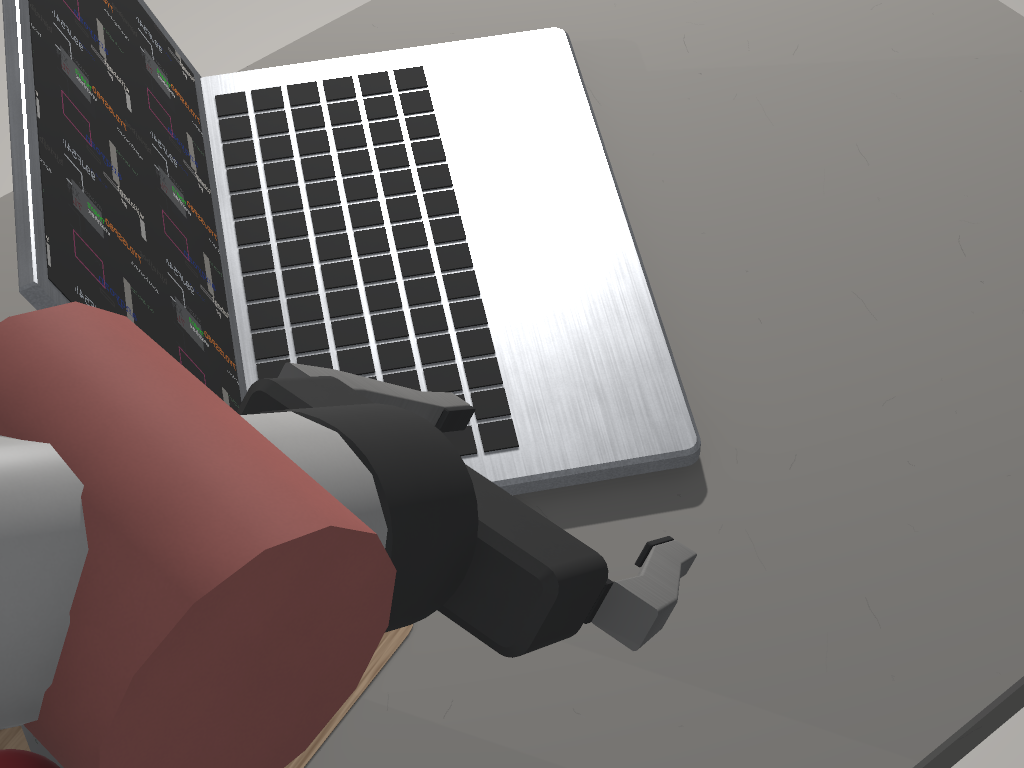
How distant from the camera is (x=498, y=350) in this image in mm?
980

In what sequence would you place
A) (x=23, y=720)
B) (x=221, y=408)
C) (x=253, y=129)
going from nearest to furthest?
1. (x=23, y=720)
2. (x=221, y=408)
3. (x=253, y=129)

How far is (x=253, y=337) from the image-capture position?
0.986 metres

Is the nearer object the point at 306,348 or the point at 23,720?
the point at 23,720

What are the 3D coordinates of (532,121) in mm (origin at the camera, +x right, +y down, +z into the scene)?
(11, -136, 1080)

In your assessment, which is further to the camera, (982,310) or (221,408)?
(982,310)

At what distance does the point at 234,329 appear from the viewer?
0.986 metres

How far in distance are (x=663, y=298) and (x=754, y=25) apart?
0.692ft

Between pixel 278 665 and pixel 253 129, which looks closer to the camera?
pixel 278 665

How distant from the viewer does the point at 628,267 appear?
39.86 inches

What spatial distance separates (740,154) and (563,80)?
0.102 meters

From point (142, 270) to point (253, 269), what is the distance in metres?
0.124

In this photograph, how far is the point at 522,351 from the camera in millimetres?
979

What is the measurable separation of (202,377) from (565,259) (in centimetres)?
20.1

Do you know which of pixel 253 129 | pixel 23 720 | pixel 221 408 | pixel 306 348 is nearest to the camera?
pixel 23 720

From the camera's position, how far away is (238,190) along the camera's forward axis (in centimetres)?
105.0

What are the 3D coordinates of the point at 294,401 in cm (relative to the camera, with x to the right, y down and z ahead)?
(-6.5, 0.5, 62.1)

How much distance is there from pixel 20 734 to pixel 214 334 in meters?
0.202

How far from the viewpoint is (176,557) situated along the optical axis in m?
0.437

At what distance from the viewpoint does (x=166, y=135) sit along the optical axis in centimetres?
100.6

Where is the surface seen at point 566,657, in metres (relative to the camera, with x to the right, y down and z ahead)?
(0.023, 0.116, 0.885)

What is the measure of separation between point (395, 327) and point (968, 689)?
0.313 m

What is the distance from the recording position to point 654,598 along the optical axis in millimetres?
642
